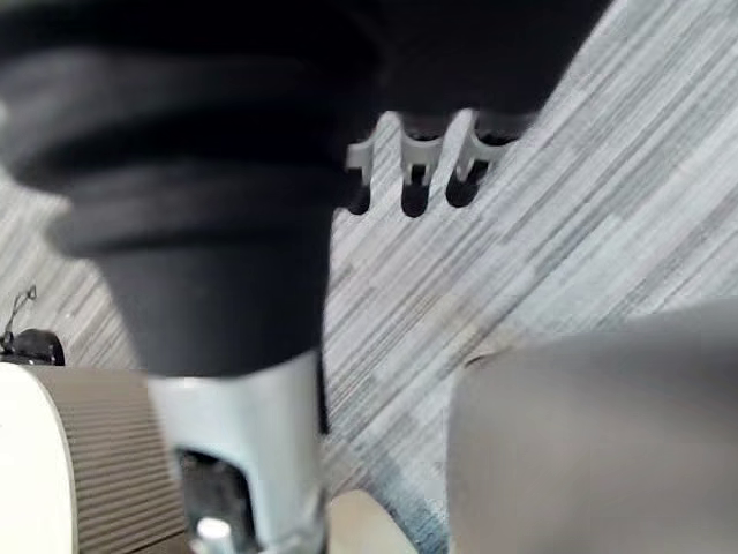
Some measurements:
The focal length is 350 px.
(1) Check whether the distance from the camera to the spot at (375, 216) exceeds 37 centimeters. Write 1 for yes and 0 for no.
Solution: 1
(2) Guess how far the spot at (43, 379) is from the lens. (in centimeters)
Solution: I'd say 57.4 centimeters.
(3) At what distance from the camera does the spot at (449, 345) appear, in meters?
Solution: The spot at (449, 345) sits about 0.565 meters away.
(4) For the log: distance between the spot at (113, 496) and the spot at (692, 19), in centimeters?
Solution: About 118.4 centimeters.
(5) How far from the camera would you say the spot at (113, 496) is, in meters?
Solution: Estimated at 0.521 meters.
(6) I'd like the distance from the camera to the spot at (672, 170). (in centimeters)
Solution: 49.8 centimeters.
